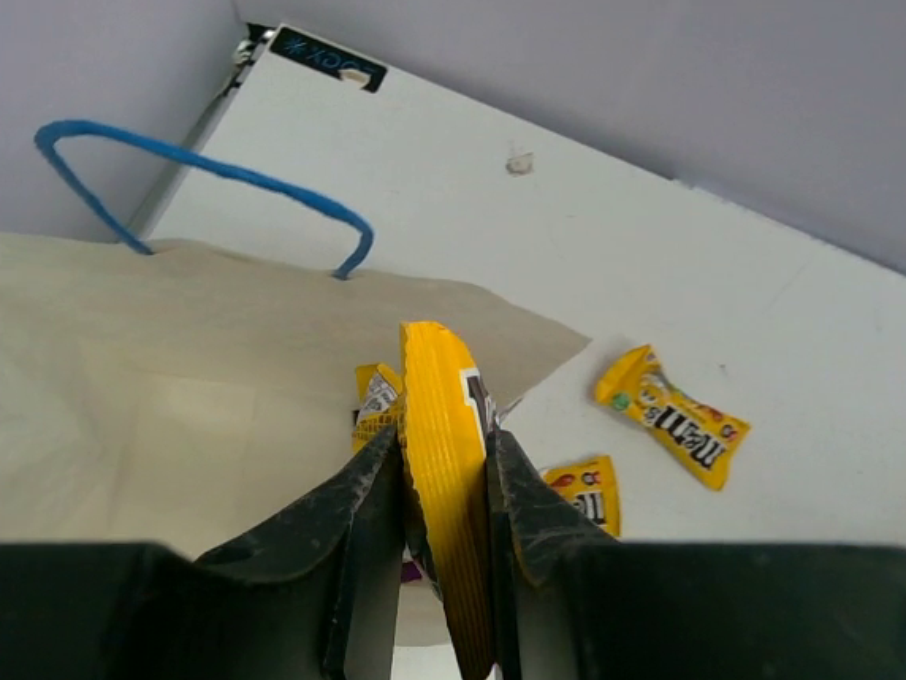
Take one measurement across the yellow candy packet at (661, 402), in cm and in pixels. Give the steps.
Real size ≈ 12.9 cm
Opposite edges: (613, 364), (731, 458)
Size in the image = √((731 − 613)² + (458 − 364)²) = 151 px
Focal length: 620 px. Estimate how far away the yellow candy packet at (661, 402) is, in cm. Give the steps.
Distance from the camera = focal length × real size / size in the image = 620 × 12.9 / 151 = 53.0 cm
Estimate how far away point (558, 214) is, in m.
0.58
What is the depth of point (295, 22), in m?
0.60
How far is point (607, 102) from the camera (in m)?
0.56
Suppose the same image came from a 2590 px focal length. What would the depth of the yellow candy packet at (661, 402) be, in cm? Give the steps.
Distance from the camera = focal length × real size / size in the image = 2590 × 12.9 / 151 = 221.3 cm
